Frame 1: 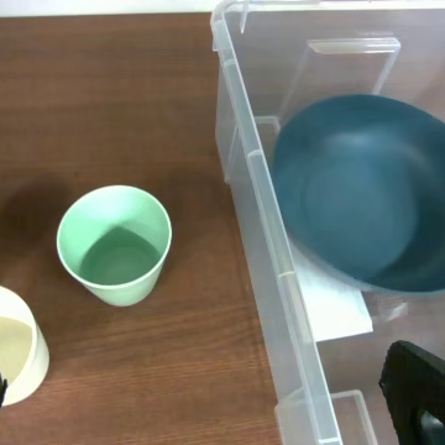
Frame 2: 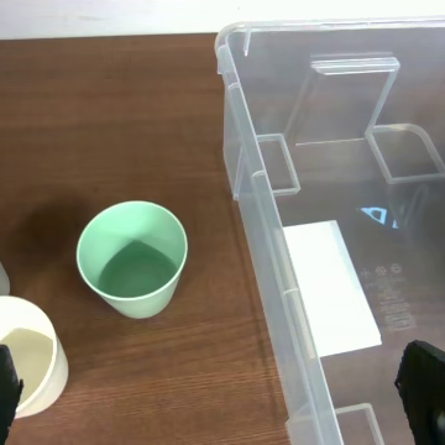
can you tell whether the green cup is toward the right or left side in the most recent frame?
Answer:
left
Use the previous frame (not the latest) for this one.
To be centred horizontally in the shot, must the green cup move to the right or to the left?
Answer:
right
